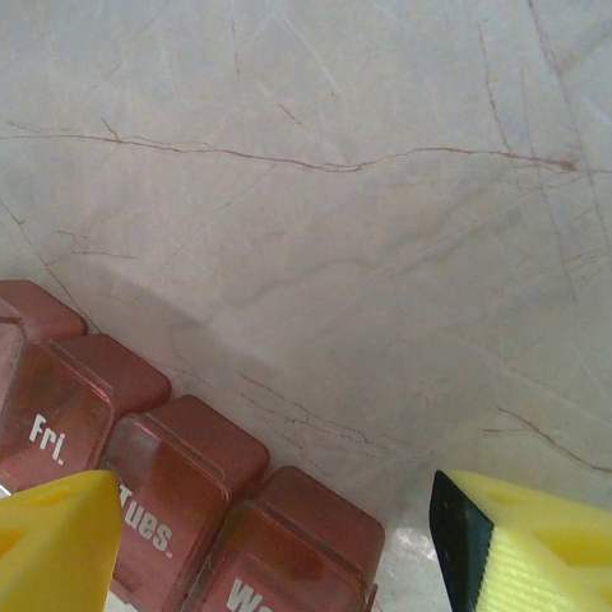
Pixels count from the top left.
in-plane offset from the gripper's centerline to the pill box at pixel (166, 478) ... Left by 2.1 centimeters; up by 0.0 centimeters
